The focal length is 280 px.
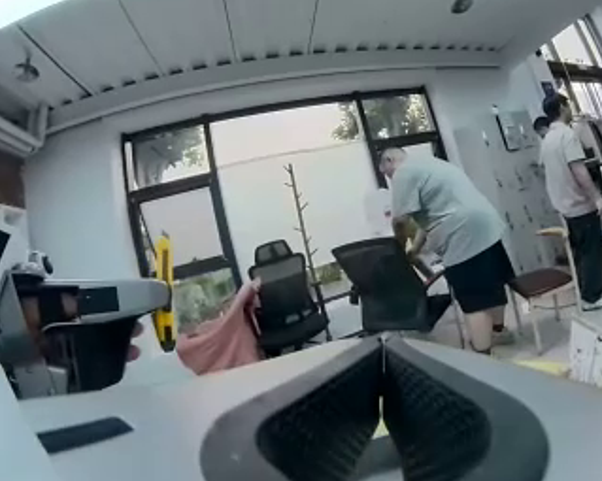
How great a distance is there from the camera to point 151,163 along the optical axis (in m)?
3.039

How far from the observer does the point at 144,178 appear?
3044 mm

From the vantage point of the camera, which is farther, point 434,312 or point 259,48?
point 259,48

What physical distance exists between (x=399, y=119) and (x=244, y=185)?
1.986 m

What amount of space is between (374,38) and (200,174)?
92.04 inches

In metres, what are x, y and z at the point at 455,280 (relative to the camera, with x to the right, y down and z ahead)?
(0.836, 0.240, 1.419)

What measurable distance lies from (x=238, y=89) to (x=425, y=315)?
2.778m

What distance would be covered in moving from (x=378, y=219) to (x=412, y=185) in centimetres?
107.3

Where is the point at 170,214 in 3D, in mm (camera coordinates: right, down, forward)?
(-1387, -254, 3048)

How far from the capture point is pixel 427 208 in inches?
56.33

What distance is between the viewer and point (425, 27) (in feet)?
7.574

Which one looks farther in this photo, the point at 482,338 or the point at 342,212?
the point at 342,212

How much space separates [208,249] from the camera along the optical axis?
119.78 inches

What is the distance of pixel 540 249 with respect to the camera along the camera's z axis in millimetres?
2352

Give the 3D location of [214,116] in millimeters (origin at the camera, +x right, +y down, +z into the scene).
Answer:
(-1000, -1327, 3015)

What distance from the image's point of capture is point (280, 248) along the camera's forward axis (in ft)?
8.934

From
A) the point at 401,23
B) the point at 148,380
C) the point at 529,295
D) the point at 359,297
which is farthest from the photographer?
the point at 148,380

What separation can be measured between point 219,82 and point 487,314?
3.014 meters

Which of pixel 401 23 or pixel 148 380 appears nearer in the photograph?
pixel 401 23

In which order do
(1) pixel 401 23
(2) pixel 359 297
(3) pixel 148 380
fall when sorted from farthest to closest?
(3) pixel 148 380 → (1) pixel 401 23 → (2) pixel 359 297

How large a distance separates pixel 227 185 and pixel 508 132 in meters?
3.062

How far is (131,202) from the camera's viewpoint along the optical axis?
9.714 ft

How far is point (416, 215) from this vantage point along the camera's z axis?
1.480m
